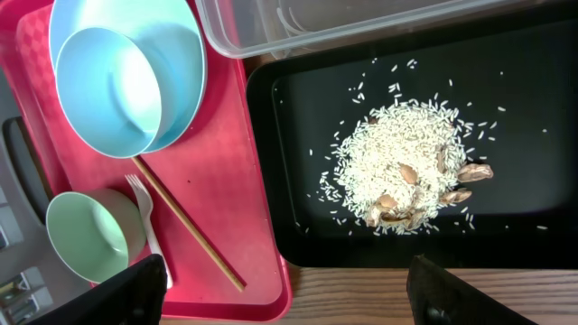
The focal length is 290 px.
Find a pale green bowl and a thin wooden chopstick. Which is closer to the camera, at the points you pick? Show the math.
Pale green bowl: pixel (97, 236), depth ≈ 38.8 cm
Thin wooden chopstick: pixel (151, 179), depth ≈ 33.7 cm
Comparison: 33.7 < 38.8
Closer to the camera: thin wooden chopstick
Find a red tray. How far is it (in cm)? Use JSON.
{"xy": [205, 168], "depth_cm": 31.9}
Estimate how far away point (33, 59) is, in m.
0.340
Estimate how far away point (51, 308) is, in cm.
38.0
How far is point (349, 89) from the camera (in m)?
0.256
